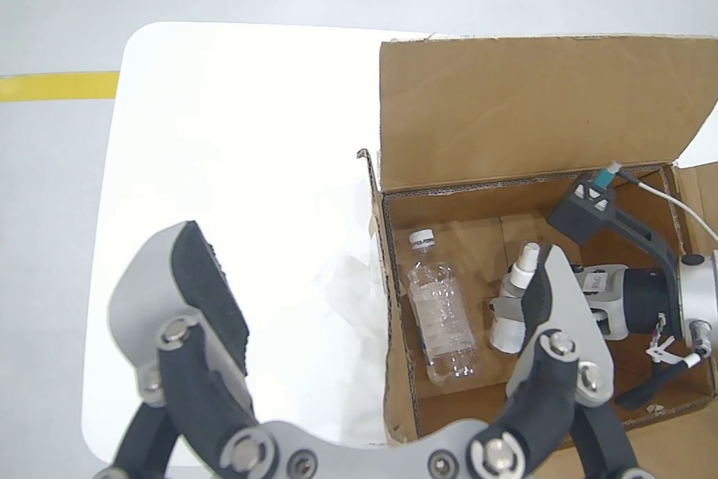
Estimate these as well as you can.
If an object sitting exactly at the photo's centre swapped places with the cardboard box located at [487, 127], which way would the cardboard box located at [487, 127] move, left or right?
left
Which way should the cardboard box located at [487, 127] slide to get farther from the centre of the photo, left or right?
right
